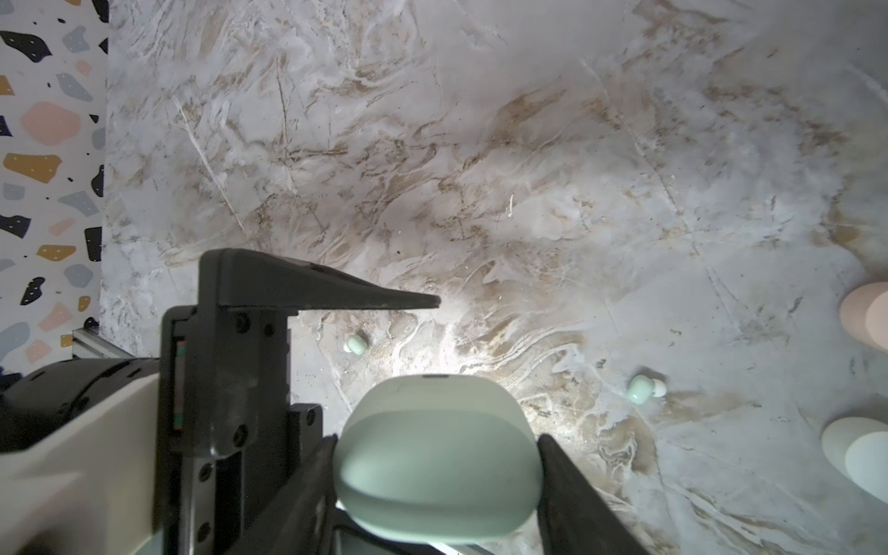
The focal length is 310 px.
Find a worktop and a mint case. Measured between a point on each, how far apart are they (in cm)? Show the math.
Worktop: pixel (480, 168), depth ≈ 28.1 cm
Mint case: pixel (437, 480), depth ≈ 8.1 cm
Difference in the image plane ≈ 14.6 cm
Depth difference = 28.1 - 8.1 = 20.0 cm
Distance = √(difference in the image plane² + depth difference²) = √(14.6² + 20.0²) = 24.8 cm
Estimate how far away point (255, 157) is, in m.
0.370
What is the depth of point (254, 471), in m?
0.128
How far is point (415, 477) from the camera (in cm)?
8.2
